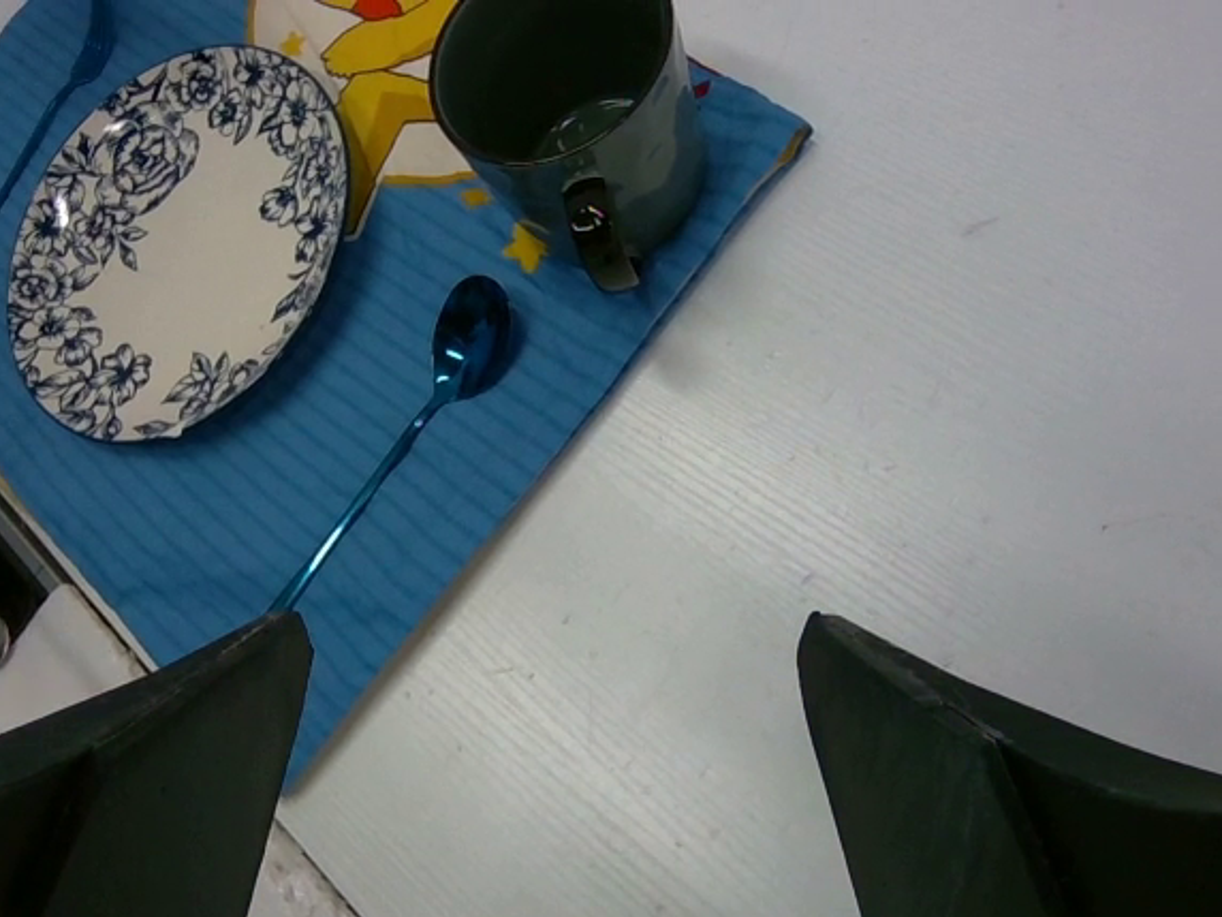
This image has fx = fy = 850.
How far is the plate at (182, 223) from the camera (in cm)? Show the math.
Actual size ≈ 21.3 cm
Opposite edges: (49, 411), (304, 71)
Size in the image = √((304 − 49)² + (411 − 71)²) = 425 px
Depth = focal length × actual size / size in the image = 850 × 21.3 / 425 = 42.6 cm
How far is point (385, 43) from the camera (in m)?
0.42
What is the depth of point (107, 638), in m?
0.41
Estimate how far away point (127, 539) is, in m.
0.40
